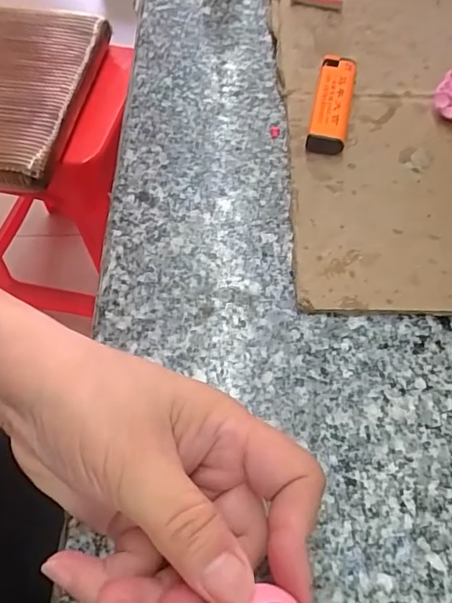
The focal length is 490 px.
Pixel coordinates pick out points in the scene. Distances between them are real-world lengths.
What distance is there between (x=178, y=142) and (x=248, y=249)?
0.313 ft

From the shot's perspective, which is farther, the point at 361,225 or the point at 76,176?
the point at 76,176

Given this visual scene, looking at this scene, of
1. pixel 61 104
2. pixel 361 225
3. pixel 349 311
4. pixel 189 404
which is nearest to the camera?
pixel 189 404

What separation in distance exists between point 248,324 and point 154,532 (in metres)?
0.12

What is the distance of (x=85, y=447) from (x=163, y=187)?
18.0cm

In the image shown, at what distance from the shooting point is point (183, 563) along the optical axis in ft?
0.47

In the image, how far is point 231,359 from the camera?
237 millimetres

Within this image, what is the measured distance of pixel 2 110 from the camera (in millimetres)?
688

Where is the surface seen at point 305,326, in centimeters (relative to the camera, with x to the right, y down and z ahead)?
(4.0, 1.3, 24.6)

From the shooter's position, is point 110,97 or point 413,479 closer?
point 413,479

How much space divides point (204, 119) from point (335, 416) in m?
0.21

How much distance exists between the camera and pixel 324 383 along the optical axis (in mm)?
231

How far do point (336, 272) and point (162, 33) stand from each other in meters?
0.25

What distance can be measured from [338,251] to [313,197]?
0.04 m

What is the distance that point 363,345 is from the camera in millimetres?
241

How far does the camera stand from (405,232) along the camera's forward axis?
0.885 feet

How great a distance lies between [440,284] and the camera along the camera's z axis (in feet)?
0.83

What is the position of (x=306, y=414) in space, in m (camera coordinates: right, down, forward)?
(0.037, 0.052, 0.224)

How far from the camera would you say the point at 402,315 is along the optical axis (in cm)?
24.8

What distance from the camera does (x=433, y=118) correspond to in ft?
1.03

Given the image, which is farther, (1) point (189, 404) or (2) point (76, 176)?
(2) point (76, 176)

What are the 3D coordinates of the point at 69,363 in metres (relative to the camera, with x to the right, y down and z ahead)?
(-0.056, 0.022, 0.176)

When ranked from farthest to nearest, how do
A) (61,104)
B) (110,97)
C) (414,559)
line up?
(110,97) → (61,104) → (414,559)
